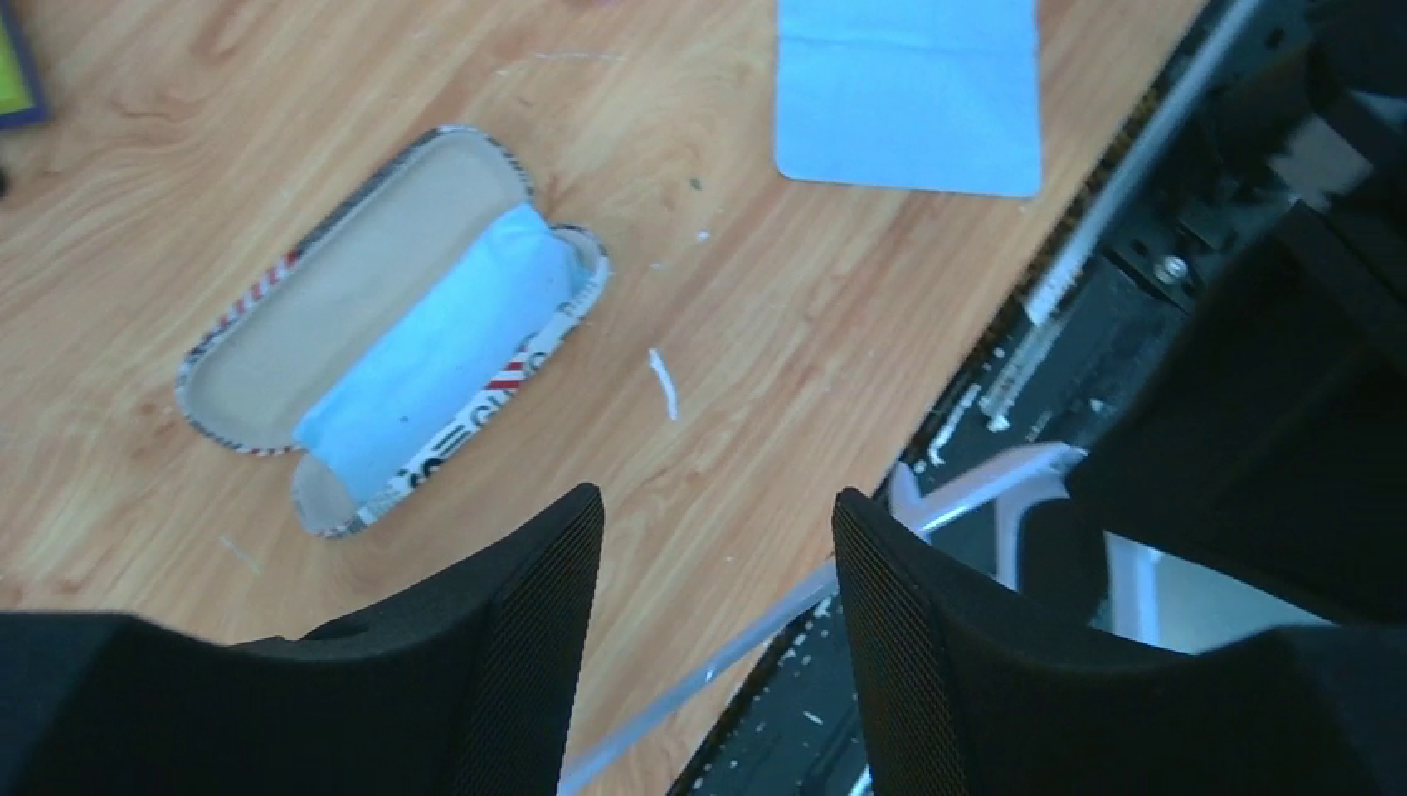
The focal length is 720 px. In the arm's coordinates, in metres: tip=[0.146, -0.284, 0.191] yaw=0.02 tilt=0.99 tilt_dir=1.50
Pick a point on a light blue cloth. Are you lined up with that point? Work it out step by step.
Light blue cloth: pixel (906, 73)
Going straight down, the gripper lands at: (663, 487)
Error right in the picture ≈ 0.115 m
Error up in the picture ≈ 0.209 m
Picture right, in the arm's axes = (cos(yaw), sin(yaw)) = (cos(0.02), sin(0.02)) = (1.000, 0.020)
Picture up, in the arm's axes = (-sin(yaw), cos(yaw)) = (-0.020, 1.000)
Move = error right × picture right + error up × picture up = 0.115 × (1.000, 0.020) + 0.209 × (-0.020, 1.000) = (0.111, 0.211) m
New position = tip + move = (0.146, -0.284) + (0.111, 0.211) = (0.257, -0.073) m
Length of the move = √(0.111² + 0.211²) = 0.238 m
Lined up (within 0.02 m)? 0.238 ≥ 0.02, so no
